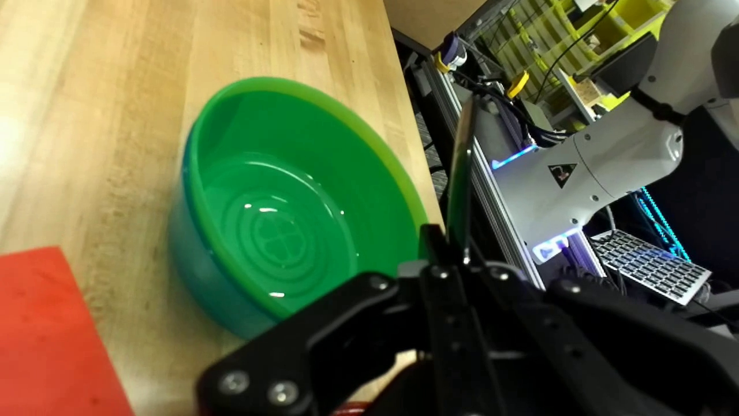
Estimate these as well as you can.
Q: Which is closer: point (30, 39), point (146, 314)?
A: Point (146, 314)
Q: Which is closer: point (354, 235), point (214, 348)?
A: Point (214, 348)
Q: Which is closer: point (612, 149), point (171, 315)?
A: Point (171, 315)
